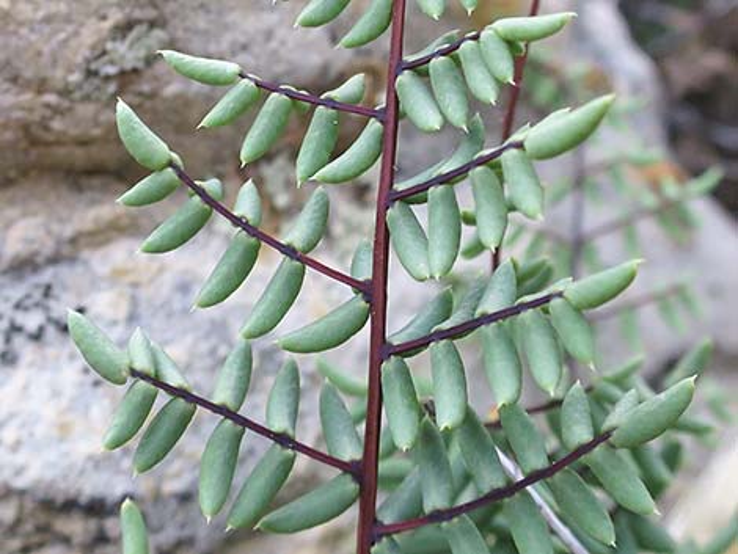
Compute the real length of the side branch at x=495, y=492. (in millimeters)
22 mm, roughly.
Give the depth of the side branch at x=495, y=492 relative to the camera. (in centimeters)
It's 14.9 cm away.
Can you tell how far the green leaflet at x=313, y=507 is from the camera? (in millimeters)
156 mm, roughly.
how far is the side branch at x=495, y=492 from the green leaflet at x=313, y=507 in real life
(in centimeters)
About 1.8 cm apart.
